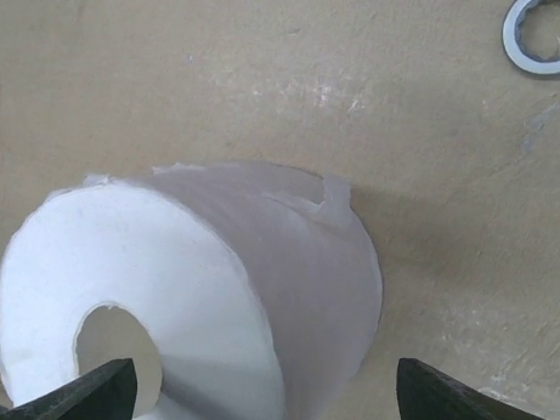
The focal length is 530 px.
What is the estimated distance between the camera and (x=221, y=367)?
0.456ft

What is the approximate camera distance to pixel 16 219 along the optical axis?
31.3cm

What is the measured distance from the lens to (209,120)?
24.9 centimetres

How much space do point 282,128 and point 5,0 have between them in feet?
0.60

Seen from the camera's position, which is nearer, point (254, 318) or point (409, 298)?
point (254, 318)

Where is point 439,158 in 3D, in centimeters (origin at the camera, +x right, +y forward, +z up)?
(6.2, 20.7, 2.0)

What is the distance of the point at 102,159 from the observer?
10.98 inches

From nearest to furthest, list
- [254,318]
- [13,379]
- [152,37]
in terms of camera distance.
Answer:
1. [254,318]
2. [13,379]
3. [152,37]

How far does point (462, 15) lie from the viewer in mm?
198

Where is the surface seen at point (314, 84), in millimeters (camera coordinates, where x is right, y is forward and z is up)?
(14, 225, 53)

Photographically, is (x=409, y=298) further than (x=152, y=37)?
No

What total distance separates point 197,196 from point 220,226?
0.01m

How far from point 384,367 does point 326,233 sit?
0.08 metres

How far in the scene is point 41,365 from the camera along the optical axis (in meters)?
0.17

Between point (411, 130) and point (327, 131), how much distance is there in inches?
1.38

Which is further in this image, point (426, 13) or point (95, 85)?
point (95, 85)

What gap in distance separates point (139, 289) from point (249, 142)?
0.362 ft

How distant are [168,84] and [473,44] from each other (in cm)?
13.8

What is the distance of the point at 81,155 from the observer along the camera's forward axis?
0.28 metres

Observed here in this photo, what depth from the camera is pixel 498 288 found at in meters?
0.20

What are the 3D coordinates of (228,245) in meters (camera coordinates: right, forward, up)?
(-0.013, 0.134, -0.009)

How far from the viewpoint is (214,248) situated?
135 mm

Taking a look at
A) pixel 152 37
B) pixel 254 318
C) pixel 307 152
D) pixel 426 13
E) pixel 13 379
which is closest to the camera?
pixel 254 318
